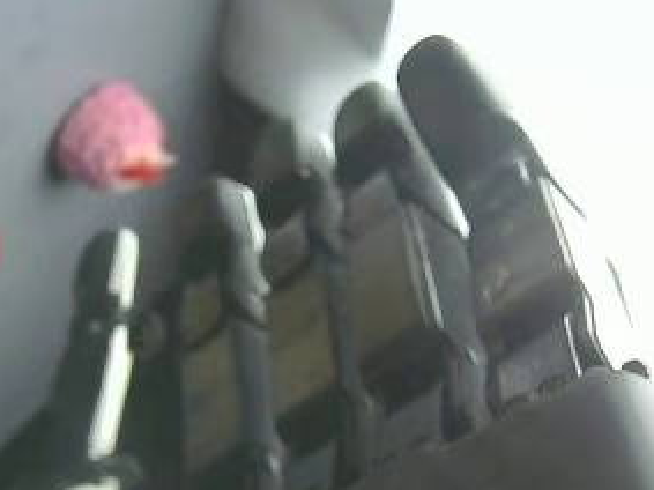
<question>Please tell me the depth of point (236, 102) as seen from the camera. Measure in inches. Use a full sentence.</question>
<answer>Point (236, 102) sits 27.6 in from the camera.</answer>
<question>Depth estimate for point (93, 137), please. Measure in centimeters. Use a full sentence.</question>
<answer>The depth of point (93, 137) is 49.9 cm.</answer>
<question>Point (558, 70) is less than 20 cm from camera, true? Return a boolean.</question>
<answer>False</answer>
